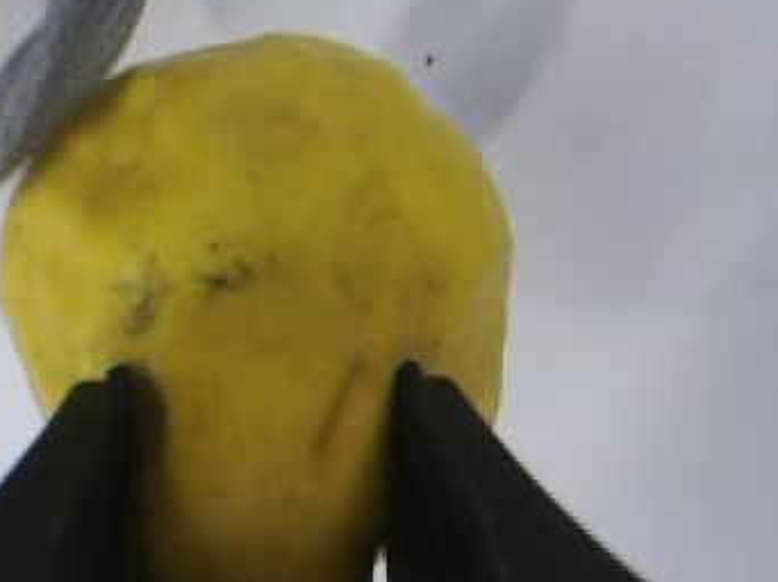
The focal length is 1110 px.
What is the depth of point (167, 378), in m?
0.109
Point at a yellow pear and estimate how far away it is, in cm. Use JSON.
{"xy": [260, 264], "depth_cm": 11.1}
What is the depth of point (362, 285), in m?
0.113
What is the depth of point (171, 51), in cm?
22.7
